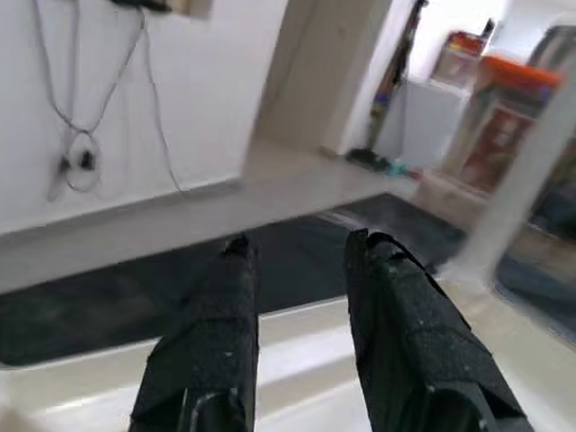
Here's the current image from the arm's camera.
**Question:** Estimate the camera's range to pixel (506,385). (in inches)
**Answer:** Approximately 2.5 inches.

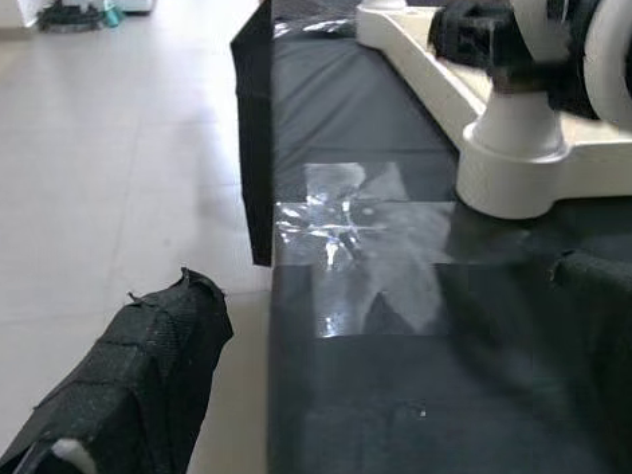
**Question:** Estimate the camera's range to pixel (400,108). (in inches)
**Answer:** Approximately 15.5 inches.

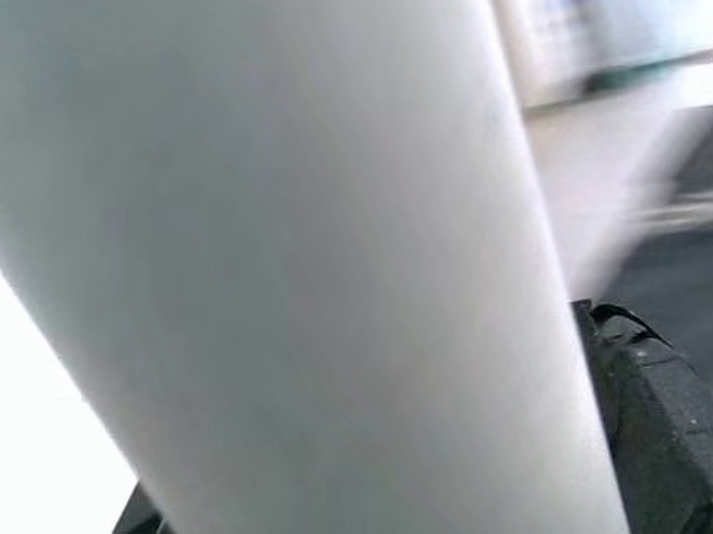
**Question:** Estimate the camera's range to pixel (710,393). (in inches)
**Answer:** Approximately 2.6 inches.

